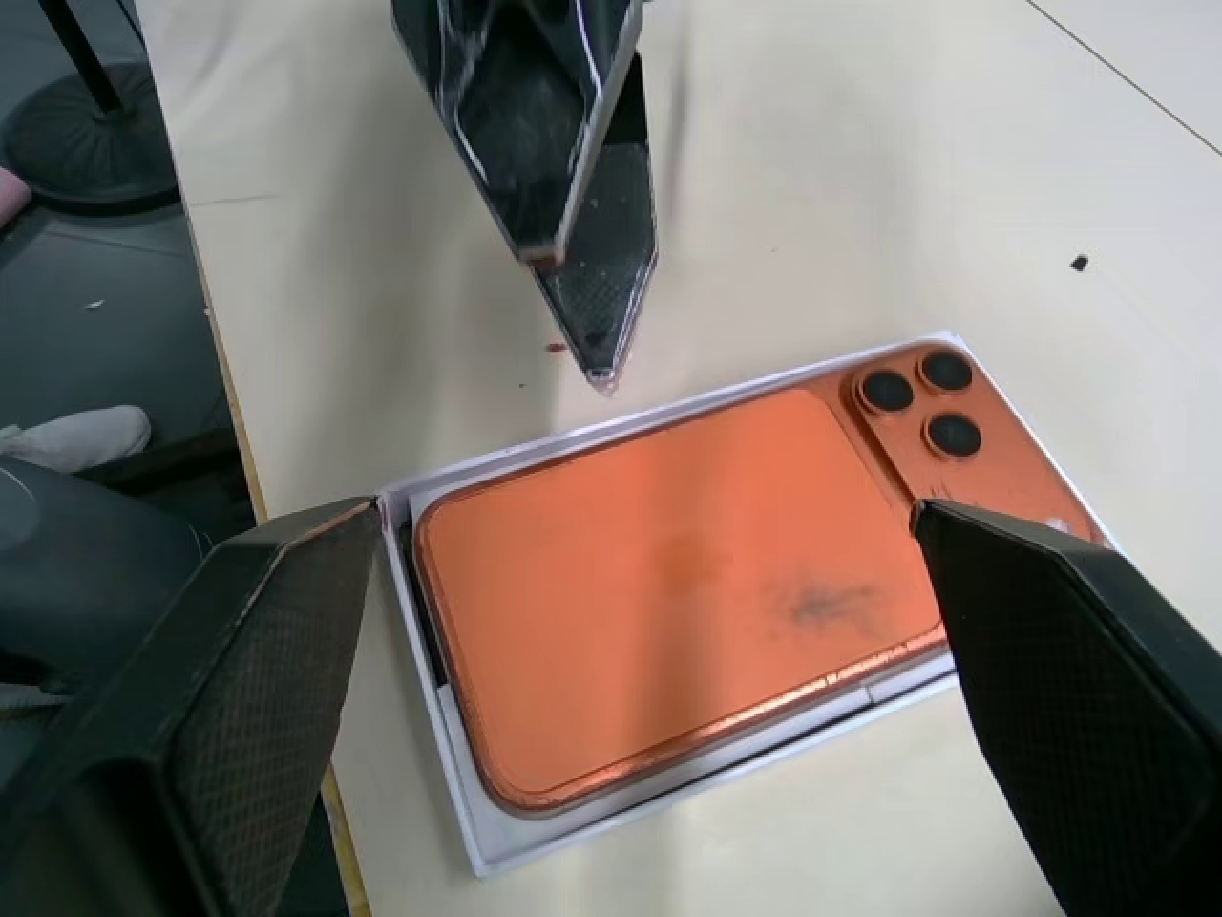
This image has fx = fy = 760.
breadth of the phone at column 688, row 575 ... 8.6 cm
the box at column 470, row 830 distance from the phone at column 688, row 575 ... 7.7 cm
the phone at column 688, row 575 size along longest axis ... 17.5 cm
